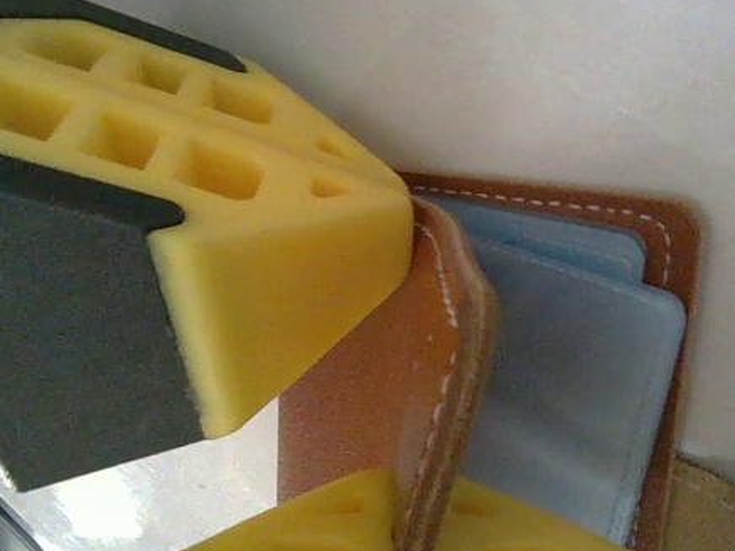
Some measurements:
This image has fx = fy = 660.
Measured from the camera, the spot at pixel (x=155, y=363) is 82 millimetres away.
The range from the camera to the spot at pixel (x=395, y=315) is 109 millimetres.
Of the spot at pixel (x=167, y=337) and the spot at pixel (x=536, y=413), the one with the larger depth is the spot at pixel (x=536, y=413).
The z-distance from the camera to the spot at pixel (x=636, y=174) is 92 millimetres.
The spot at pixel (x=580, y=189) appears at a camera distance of 97 millimetres.
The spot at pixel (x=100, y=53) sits 95 millimetres from the camera.
